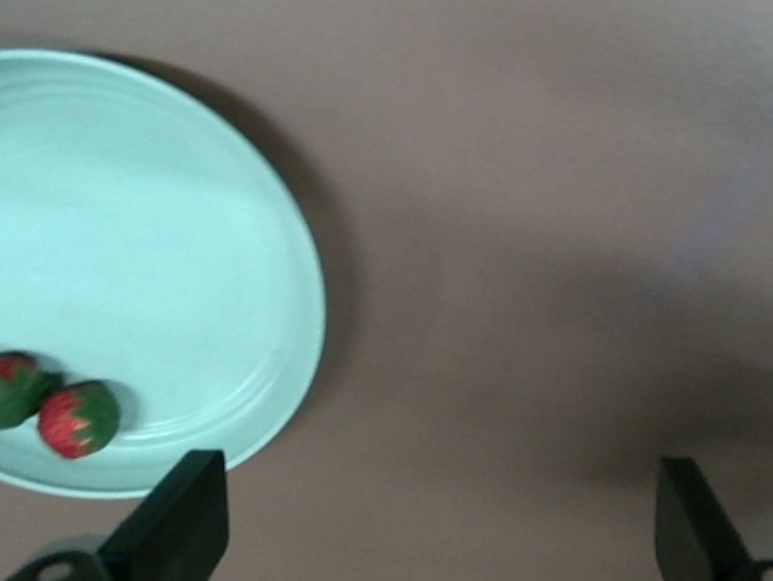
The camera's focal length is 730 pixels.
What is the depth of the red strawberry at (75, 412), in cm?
31.7
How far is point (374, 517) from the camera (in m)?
0.374
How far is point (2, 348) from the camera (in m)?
0.320
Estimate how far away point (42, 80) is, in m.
0.276
